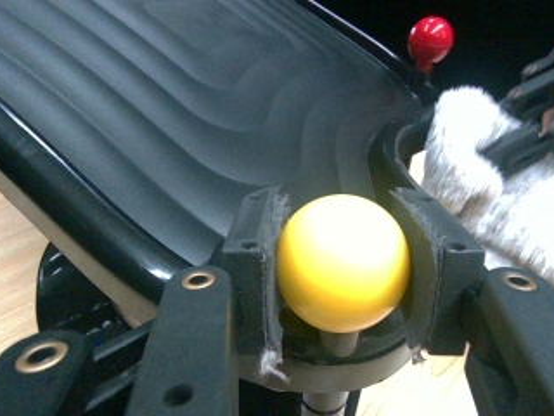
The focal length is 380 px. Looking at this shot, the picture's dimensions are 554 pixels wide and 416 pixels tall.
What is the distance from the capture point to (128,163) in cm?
13.2

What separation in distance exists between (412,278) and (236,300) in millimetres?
39

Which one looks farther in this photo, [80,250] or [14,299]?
[14,299]

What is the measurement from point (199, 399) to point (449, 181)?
0.180 meters

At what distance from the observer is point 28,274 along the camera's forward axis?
27.1cm

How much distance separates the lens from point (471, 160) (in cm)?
19.2

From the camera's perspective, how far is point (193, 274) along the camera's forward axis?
0.074 metres

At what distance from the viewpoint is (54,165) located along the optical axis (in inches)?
4.18

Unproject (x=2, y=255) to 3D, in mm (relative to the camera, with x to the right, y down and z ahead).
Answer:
(-200, 35, 286)

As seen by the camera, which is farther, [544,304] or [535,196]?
[535,196]

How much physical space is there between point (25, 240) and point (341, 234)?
302mm

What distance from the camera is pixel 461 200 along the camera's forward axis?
192 millimetres

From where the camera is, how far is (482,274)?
6.9cm

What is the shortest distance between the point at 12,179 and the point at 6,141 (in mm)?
12

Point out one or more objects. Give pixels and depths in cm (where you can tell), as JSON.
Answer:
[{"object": "yellow knob", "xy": [343, 262], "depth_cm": 7.8}, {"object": "red knob", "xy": [430, 35]}]

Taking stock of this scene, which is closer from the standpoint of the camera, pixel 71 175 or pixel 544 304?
pixel 544 304

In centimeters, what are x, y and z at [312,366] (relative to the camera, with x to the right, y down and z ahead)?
(0.9, 4.1, 9.8)

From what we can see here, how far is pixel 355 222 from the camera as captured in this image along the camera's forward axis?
8.5 centimetres
